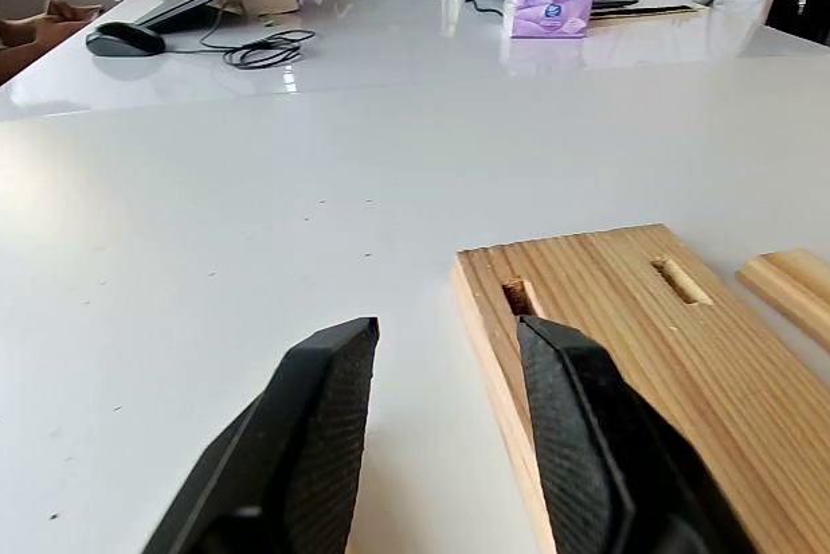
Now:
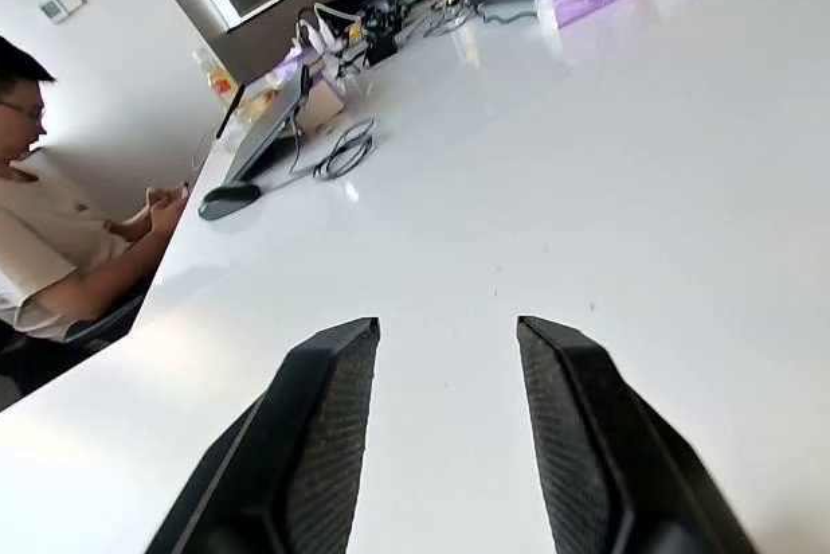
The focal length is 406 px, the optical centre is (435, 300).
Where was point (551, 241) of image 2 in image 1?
[380, 198]
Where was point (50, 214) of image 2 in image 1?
out of view
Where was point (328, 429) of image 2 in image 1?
on the gripper
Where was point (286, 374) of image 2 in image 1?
on the gripper
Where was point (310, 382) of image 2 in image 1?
on the gripper
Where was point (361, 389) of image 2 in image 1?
on the gripper
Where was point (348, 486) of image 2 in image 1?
on the gripper
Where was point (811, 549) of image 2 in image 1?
hidden
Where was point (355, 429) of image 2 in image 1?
on the gripper
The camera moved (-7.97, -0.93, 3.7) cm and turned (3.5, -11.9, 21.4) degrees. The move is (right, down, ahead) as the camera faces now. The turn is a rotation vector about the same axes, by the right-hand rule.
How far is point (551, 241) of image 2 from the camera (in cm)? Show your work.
Same point in image 1: (380, 198)
Lens distortion: small
With the camera's turn undone = (380, 198) rotated by (-3.5, 11.9, -21.4) degrees = (435, 236)
Disparity in x = 435 − 551 = -116 px
Pixels from centre = 435 − 435 = 0 px
Depth = (focal length × move right − pixels from centre × move ahead) / disparity = (406 × (-7.97) − 0 × 3.7) / (-116) = (-3235.82 − 0) / (-116) = -3235.82 / (-116) = 27.9 cm
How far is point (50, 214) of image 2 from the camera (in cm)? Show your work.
Same point in image 1: out of view, so can't triangulate
Depth ≈ 89.9 cm
